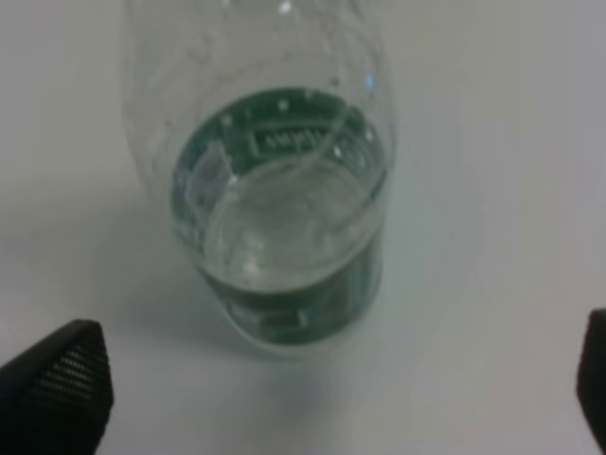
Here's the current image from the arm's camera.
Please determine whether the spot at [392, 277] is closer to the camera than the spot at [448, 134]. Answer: Yep.
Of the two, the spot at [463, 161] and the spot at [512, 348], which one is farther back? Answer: The spot at [463, 161].
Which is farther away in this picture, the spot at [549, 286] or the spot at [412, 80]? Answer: The spot at [412, 80].
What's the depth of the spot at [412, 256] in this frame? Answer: Approx. 19.9 cm.
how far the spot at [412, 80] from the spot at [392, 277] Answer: Approx. 9.4 cm.
